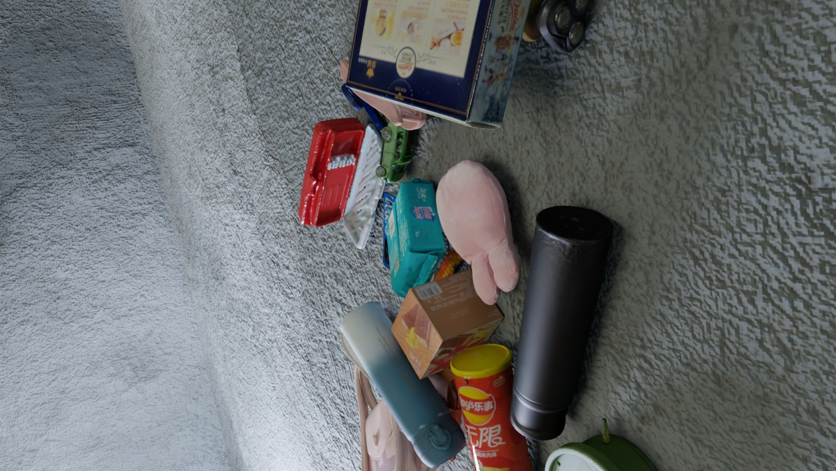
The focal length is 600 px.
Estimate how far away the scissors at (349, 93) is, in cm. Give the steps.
Edge pixels: (329, 50), (387, 124)
Actual span across the view: about 12.9 cm
Span in the image = sqrt((387 - 329)^2 + (124 - 50)^2) = 94 px
Depth = focal length * actual span / span in the image = 600 * 12.9 / 94 = 82.3 cm
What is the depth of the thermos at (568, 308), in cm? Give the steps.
Edge pixels: (578, 206), (542, 439)
Actual span across the view: about 23.5 cm
Span in the image = sqrt((578 - 542)^2 + (439 - 206)^2) = 236 px
Depth = focal length * actual span / span in the image = 600 * 23.5 / 236 = 59.7 cm
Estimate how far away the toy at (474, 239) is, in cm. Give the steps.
Edge pixels: (450, 168), (514, 288)
Actual span across the view: about 15.0 cm
Span in the image = sqrt((514 - 450)^2 + (288 - 168)^2) = 136 px
Depth = focal length * actual span / span in the image = 600 * 15.0 / 136 = 66.2 cm
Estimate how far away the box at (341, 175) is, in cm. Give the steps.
Edge pixels: (374, 125), (352, 240)
Actual span across the view: about 17.2 cm
Span in the image = sqrt((374 - 352)^2 + (240 - 125)^2) = 117 px
Depth = focal length * actual span / span in the image = 600 * 17.2 / 117 = 88.2 cm
